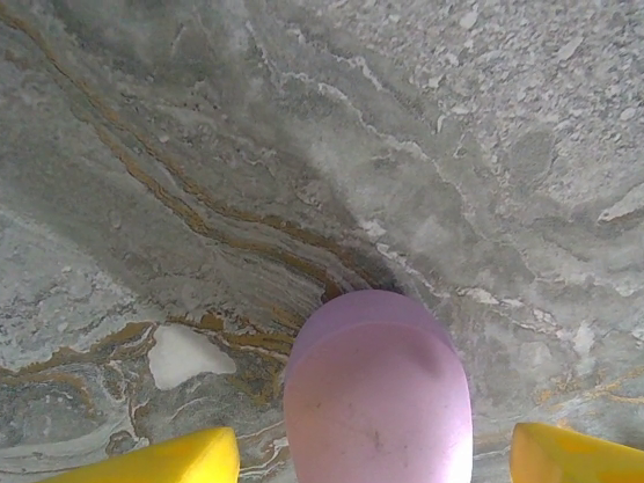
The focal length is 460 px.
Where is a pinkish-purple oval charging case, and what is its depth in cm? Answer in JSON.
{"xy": [377, 404], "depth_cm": 7.7}
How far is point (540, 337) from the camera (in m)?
0.12
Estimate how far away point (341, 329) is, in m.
0.08
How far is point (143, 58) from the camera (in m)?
0.09
